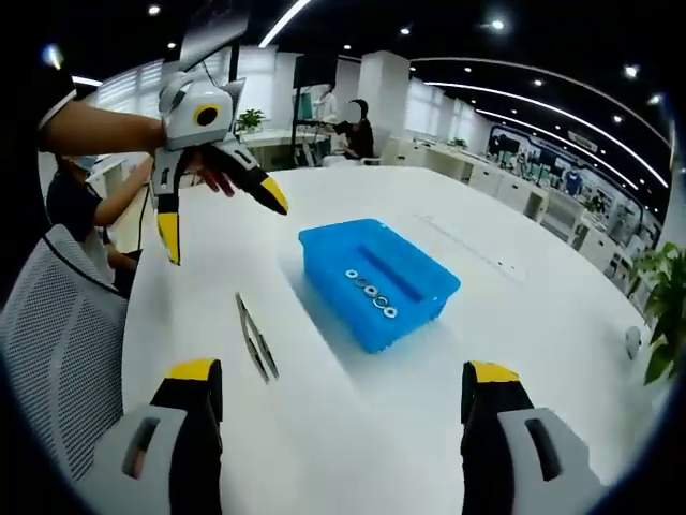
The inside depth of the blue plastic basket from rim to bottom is 48 mm.
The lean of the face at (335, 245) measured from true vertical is 7°.
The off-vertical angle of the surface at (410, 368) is 90°.
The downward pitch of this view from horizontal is 35°.
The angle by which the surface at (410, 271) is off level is 85°.
